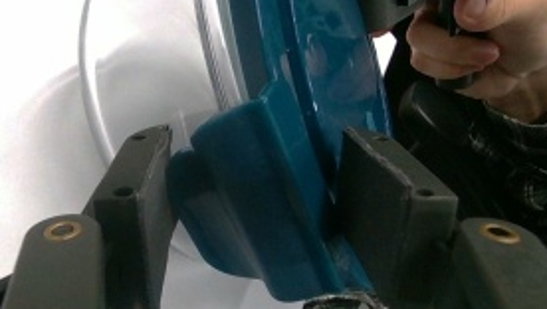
further back: point (137, 82) or the glossy teal lid @ (304, 62) ... Point (137, 82).
point (50, 48) camera distance ... 16 cm.
distance camera to point (284, 6) ... 11 cm.
point (383, 226) depth (from camera) ... 9 cm.
estimated depth of point (492, 137) ... 37 cm.
